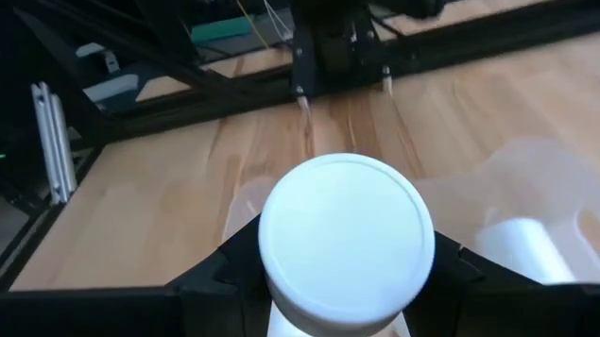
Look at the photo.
true distance point (147,65) to point (328,54):
22 cm
estimated 3D distance, point (363,236) to point (14,138):
66 cm
point (147,65) range from camera:
37 cm
point (363,236) vs point (65,223) nearer:
point (363,236)
point (269,174) distance to camera:
33 cm
estimated depth of point (328,54):
37 cm
point (14,138) range from camera:
51 cm
range to point (191,192):
34 cm
